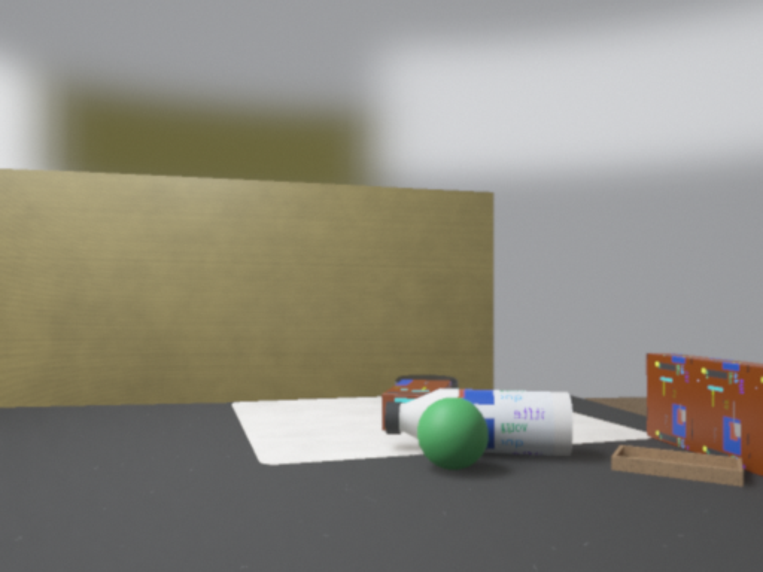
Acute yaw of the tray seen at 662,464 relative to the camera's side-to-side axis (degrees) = 29
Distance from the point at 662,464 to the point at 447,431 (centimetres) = 16.9
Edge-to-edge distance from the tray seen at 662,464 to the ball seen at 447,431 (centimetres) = 10.1
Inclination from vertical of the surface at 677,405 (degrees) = 0
